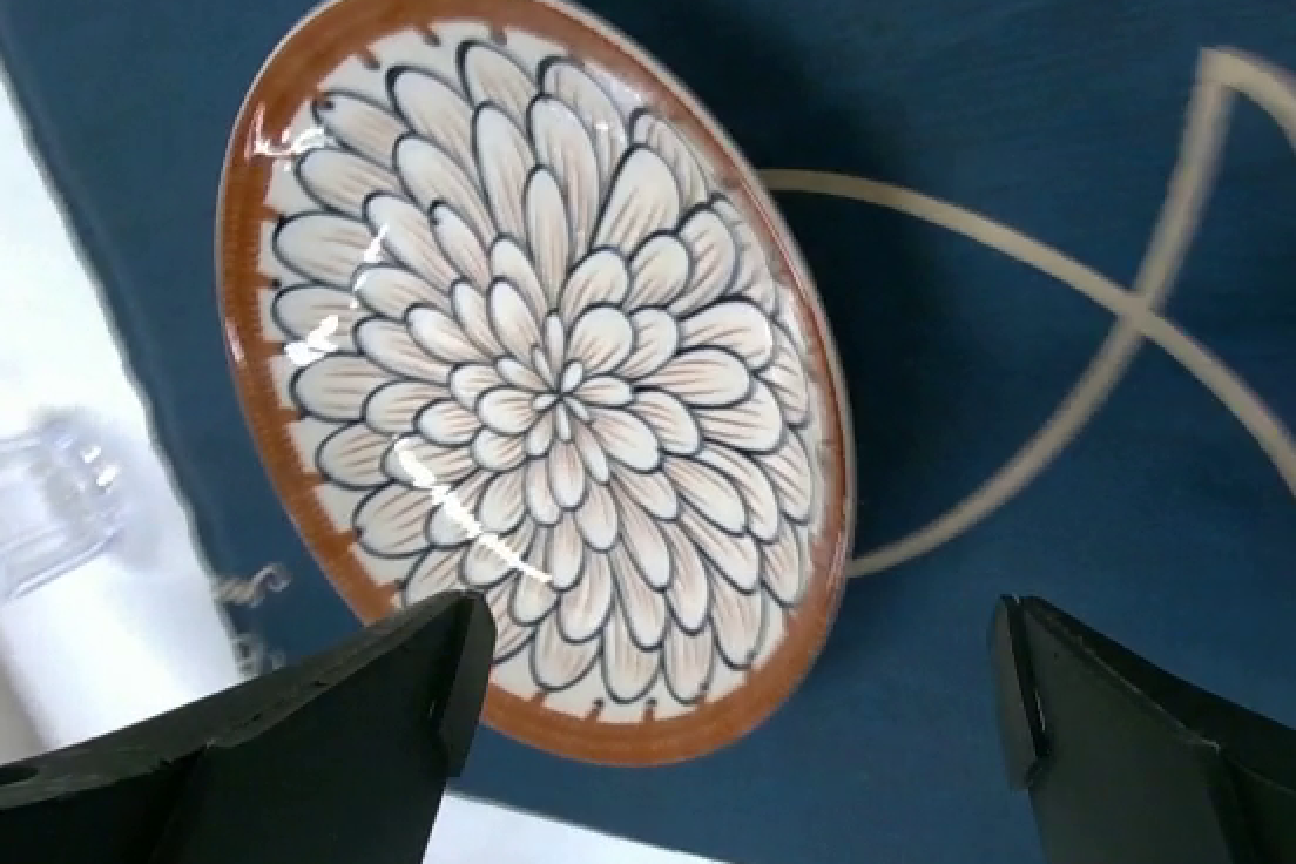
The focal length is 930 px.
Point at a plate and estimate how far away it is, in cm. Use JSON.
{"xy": [534, 362], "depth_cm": 25.9}
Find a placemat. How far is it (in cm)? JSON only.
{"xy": [1109, 353], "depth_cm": 19.0}
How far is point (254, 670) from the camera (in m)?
0.416
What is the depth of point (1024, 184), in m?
0.186
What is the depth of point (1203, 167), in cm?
16.9
